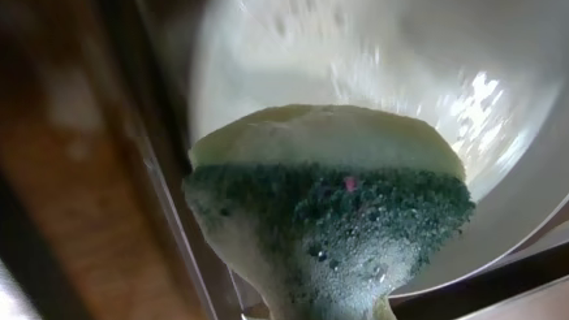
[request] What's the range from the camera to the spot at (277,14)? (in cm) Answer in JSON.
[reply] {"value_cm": 15.0}
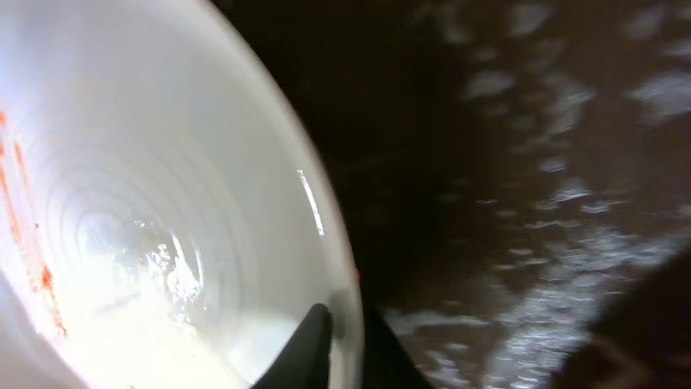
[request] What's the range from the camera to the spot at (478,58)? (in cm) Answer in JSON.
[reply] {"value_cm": 6.9}
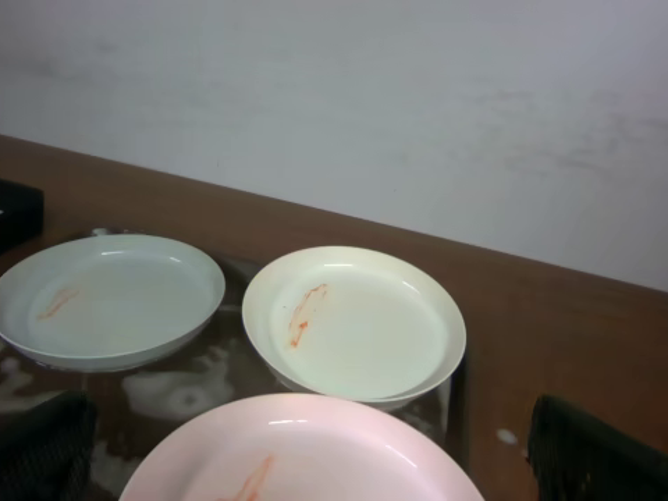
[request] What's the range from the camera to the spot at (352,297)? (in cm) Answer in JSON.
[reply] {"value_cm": 43.1}
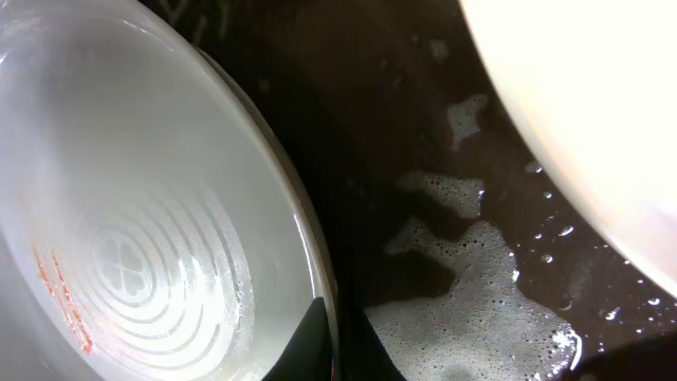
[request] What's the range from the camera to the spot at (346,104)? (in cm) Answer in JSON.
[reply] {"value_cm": 8.3}
